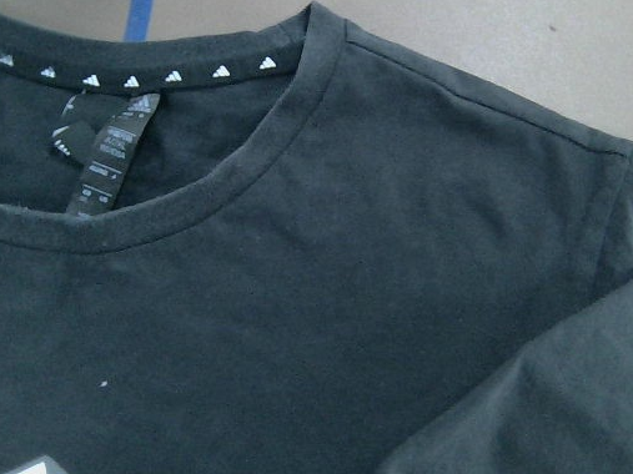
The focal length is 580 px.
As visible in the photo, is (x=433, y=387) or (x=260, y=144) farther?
(x=260, y=144)

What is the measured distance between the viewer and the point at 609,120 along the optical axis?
0.245 m

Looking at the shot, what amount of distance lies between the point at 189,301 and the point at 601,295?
0.524 feet

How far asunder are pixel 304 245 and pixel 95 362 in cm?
9.0

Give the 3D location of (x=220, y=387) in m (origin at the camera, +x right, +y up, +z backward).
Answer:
(-0.035, -0.055, -0.211)

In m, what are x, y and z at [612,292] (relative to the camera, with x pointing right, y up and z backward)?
(0.114, -0.021, -0.223)

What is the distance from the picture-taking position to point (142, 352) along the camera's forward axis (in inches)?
8.56

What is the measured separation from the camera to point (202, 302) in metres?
0.224

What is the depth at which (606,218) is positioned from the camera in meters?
0.232

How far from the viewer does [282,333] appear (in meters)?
0.220

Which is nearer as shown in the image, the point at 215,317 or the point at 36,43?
the point at 215,317

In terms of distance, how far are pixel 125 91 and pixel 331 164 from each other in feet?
0.307

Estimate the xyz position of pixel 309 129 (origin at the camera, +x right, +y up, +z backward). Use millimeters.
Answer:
(-3, 46, -243)

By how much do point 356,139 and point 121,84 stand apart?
0.103 meters

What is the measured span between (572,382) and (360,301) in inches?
3.24

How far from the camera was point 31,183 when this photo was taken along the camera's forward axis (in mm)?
236

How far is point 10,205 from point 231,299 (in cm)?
9.9

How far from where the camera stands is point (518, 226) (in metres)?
0.232

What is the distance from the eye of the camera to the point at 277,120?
24.2 centimetres

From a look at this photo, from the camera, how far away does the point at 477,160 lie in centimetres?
24.0
